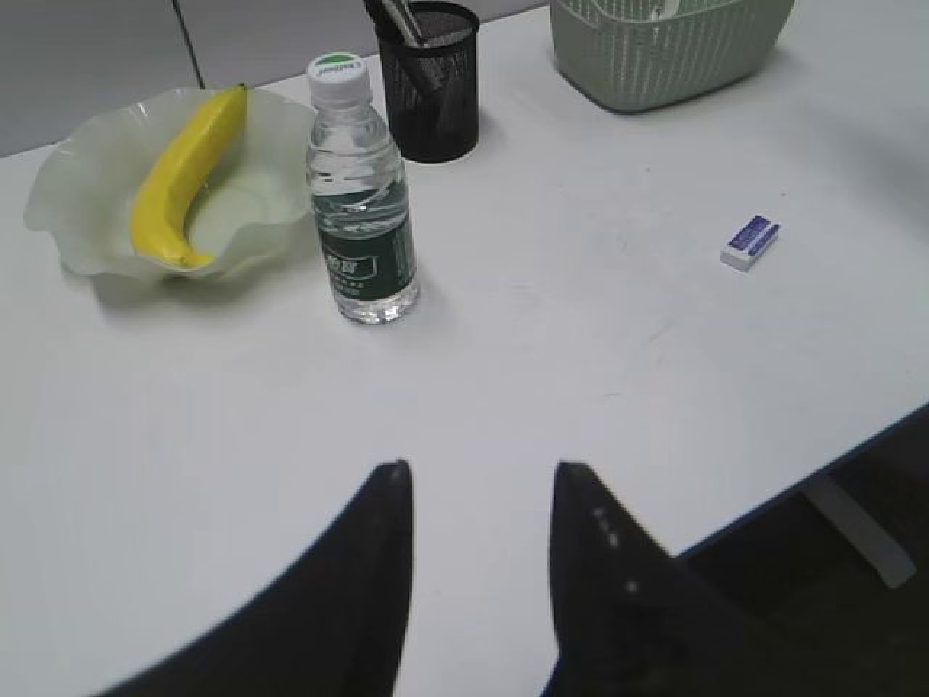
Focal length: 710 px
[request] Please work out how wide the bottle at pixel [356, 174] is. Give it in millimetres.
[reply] 55 mm
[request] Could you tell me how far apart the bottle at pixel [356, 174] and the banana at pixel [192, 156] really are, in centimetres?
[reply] 21.3 cm
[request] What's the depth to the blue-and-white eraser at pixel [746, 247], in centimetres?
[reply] 50.5 cm
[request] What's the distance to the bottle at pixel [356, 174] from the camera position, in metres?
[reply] 0.400 m
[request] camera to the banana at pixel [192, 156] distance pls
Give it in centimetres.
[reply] 54.8 cm
